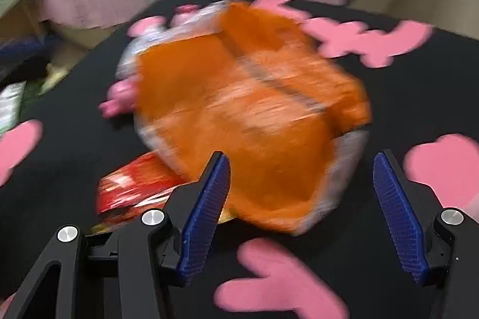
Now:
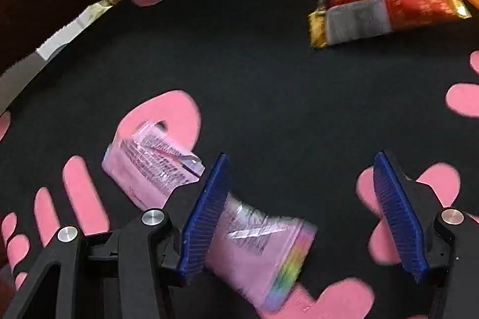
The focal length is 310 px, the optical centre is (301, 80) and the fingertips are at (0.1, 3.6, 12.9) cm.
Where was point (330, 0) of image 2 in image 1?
[103, 220]
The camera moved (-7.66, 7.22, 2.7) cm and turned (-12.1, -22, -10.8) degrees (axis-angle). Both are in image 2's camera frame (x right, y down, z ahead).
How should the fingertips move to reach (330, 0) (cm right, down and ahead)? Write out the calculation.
In image 1: (103, 220)
Lens distortion: too large to triangulate
Estimated depth ≈ 16.6 cm
Right of the camera = (x - centre x) × depth / focal length = (330 - 301) × 16.6 / 310 = 1.6 cm
Down from the camera = (y - centre y) × depth / focal length = (0 - 80) × 16.6 / 310 = -4.3 cm
From the fingertips = (right, down, depth) - fingertips = (1.6, -4.3, 16.6) - (0.1, 3.6, 12.9) = (1.5, -7.9, 3.7) cm
If I closed now, would that point be between the fingertips? no
